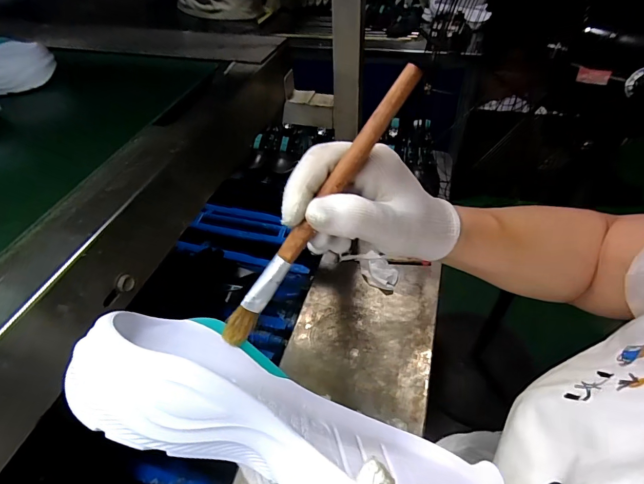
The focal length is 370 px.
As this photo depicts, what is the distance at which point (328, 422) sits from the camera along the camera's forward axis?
0.775 ft

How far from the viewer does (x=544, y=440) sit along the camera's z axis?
243 millimetres

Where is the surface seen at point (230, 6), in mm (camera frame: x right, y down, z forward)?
(-367, -941, 1480)

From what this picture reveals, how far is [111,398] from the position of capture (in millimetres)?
160

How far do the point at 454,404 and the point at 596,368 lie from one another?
1.216 metres

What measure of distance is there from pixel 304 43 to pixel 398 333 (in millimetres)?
1474

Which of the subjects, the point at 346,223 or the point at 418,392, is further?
the point at 418,392

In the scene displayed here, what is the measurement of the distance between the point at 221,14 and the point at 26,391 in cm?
153.8

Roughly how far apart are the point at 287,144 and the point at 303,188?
774 mm

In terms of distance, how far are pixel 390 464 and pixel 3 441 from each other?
0.486 m

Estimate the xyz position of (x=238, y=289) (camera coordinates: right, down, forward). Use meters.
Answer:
(-0.161, 0.092, 0.715)

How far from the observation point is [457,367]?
1332mm

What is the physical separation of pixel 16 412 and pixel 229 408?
18.24 inches

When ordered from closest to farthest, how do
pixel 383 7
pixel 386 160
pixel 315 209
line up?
pixel 315 209 → pixel 386 160 → pixel 383 7

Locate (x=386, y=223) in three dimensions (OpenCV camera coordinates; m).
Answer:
(0.036, -0.010, 0.207)

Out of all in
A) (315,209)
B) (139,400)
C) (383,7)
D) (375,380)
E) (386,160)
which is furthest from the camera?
(383,7)

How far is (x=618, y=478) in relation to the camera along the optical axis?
17.4cm

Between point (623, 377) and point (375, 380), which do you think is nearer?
point (623, 377)

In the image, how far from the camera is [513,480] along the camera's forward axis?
243 mm

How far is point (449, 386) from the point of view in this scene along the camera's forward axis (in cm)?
133.3

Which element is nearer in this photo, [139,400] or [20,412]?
[139,400]

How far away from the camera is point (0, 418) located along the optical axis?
444mm

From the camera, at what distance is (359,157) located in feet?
0.662
